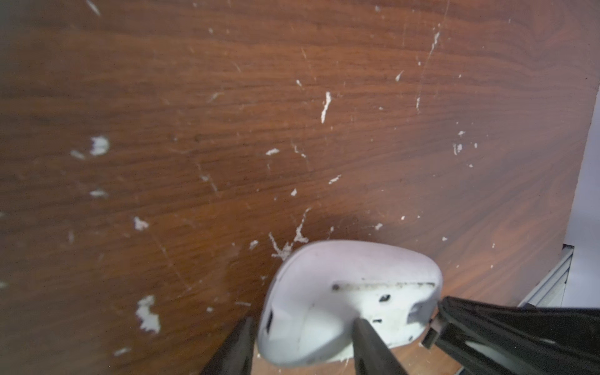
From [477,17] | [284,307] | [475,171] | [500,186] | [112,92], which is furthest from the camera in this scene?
[500,186]

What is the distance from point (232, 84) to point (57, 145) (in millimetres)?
54

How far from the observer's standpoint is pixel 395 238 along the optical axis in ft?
0.451

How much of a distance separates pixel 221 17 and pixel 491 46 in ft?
0.607

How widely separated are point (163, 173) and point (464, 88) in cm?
18.7

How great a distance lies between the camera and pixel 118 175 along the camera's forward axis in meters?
0.067

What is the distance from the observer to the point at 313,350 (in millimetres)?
91

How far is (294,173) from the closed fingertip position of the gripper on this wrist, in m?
0.061

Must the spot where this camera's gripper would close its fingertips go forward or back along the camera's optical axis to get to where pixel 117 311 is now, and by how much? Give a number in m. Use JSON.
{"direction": "back", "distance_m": 0.022}

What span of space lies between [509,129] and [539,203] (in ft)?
0.489

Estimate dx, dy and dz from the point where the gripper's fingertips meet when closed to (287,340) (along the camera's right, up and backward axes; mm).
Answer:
(-5, -4, 10)

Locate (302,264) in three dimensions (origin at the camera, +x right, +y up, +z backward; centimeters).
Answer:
(0.1, -2.6, -8.8)

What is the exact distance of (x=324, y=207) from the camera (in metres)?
0.107

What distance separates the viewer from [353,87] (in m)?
0.102

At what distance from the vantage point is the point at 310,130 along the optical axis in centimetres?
9.6

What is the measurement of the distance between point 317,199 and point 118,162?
7.6 cm

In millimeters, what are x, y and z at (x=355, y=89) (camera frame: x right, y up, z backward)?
(27, 50, -103)

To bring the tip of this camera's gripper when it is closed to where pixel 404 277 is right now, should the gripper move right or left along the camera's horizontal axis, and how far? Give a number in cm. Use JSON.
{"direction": "right", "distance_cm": 5.3}

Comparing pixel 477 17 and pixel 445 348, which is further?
pixel 477 17

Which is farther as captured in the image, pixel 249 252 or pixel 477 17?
pixel 477 17

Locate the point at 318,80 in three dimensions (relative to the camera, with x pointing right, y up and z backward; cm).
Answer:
(0.8, 4.9, -9.3)

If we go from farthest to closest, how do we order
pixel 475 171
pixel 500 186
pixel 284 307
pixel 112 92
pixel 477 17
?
1. pixel 500 186
2. pixel 475 171
3. pixel 477 17
4. pixel 284 307
5. pixel 112 92

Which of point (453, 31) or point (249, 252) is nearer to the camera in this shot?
point (249, 252)

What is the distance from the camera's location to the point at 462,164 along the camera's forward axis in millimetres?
162

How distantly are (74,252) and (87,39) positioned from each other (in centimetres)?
5.9

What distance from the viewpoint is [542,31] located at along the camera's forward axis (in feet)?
0.586

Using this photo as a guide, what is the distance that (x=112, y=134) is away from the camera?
65mm
